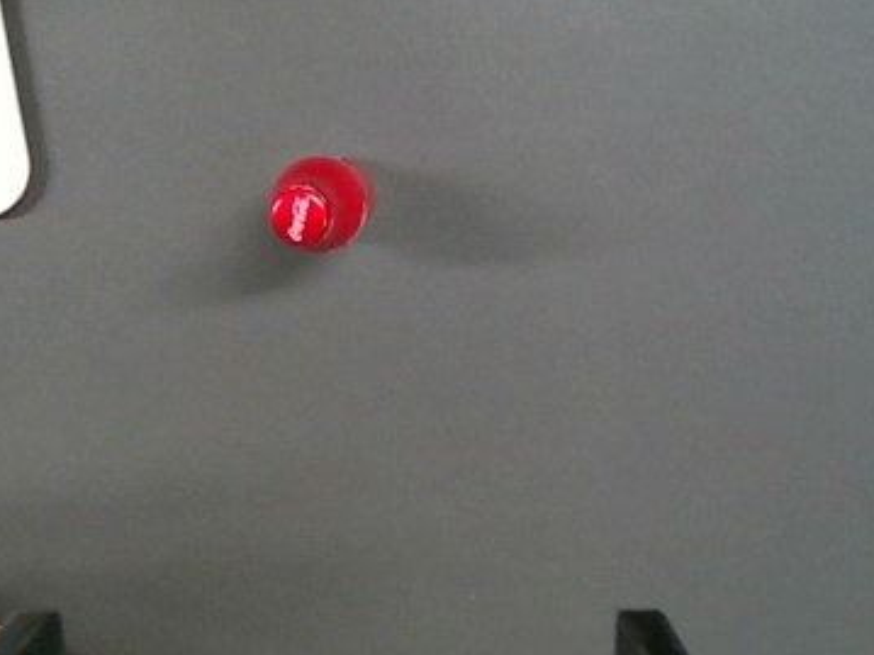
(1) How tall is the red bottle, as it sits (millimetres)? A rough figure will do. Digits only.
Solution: 107
